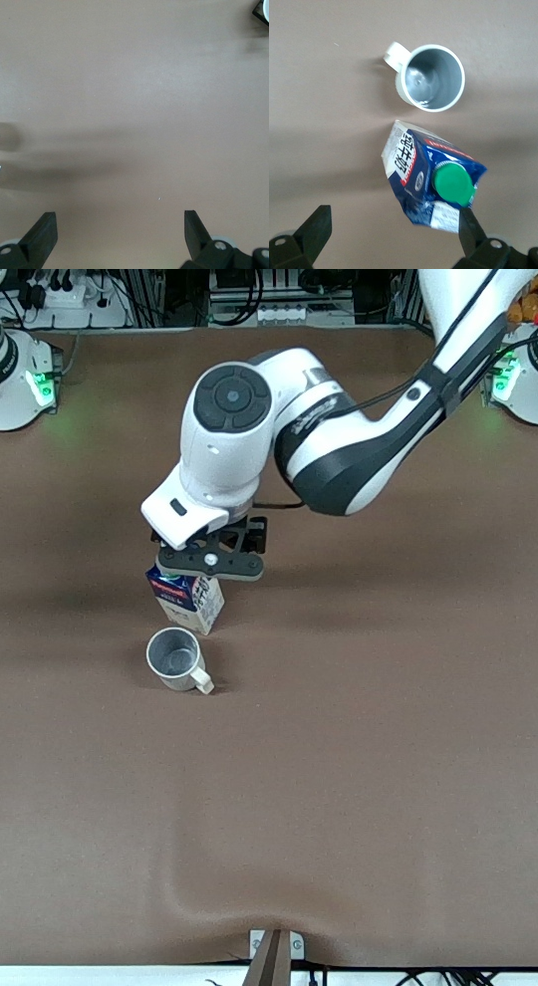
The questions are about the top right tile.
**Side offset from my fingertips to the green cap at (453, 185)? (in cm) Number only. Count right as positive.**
4.9

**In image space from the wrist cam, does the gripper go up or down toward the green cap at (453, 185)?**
up

